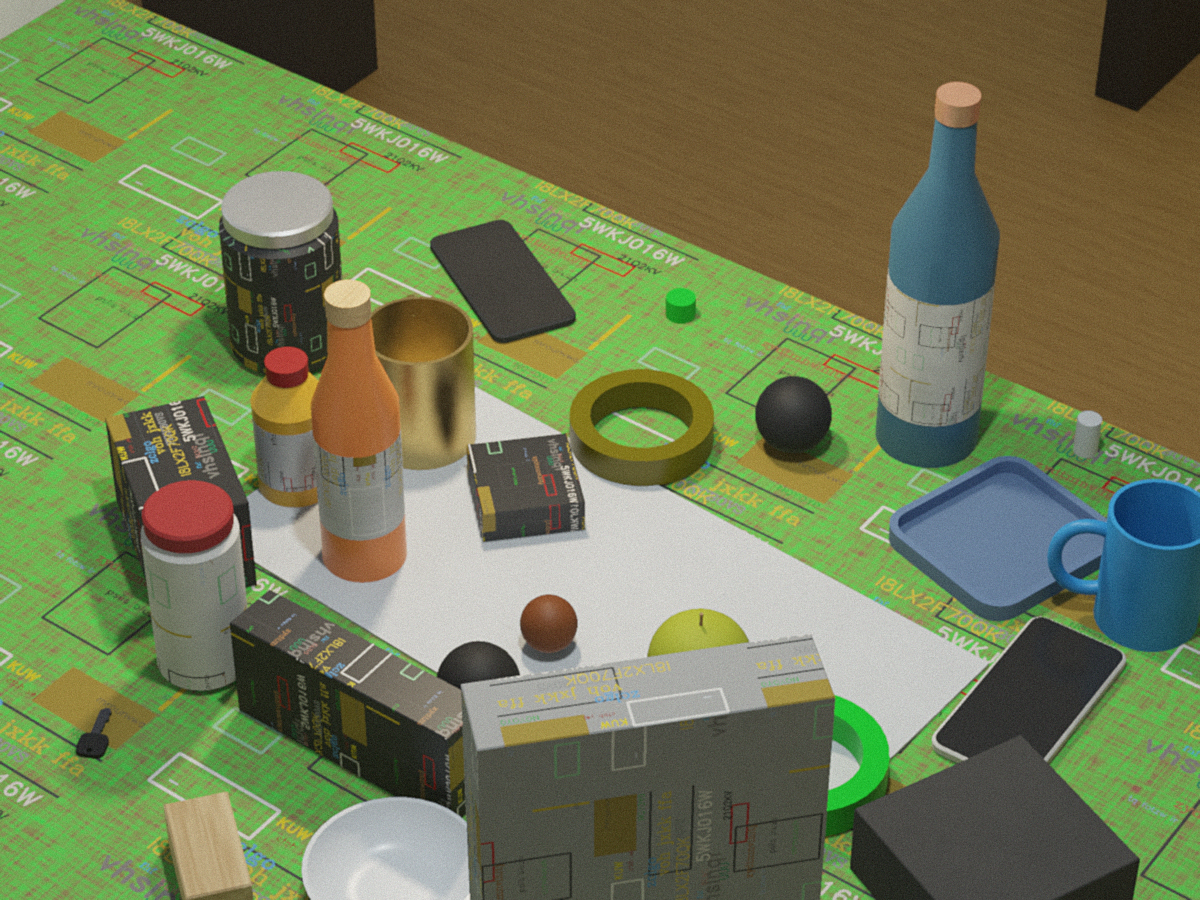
Q1. What distance is the cap at x=680, y=305 from the camera at, in feet?
A1. ~7.5ft

Q2. is the bottle at x=357, y=446 further away than 10ft from cam
(Y/N)
A2. N

Q3. Depth of the box at x=350, y=701 from the viewer, in feet?
A3. ~6.2ft

Q4. Estimate the distance from the camera to point x=1165, y=619. Use feet.
A4. ~6.5ft

